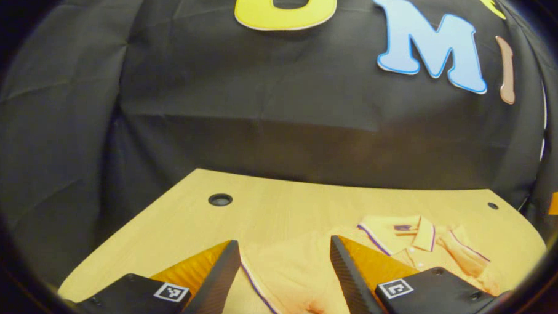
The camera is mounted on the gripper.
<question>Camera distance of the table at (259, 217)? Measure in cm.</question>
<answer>38.2 centimeters.</answer>
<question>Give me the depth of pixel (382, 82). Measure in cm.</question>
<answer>Around 43.1 centimeters.</answer>
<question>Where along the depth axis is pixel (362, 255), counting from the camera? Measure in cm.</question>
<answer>Roughly 10.5 centimeters.</answer>
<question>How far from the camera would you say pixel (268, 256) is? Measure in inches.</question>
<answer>It's roughly 11.0 inches from the lens.</answer>
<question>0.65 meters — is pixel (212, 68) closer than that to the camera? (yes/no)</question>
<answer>yes</answer>
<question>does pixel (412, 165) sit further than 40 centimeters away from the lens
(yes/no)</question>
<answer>yes</answer>
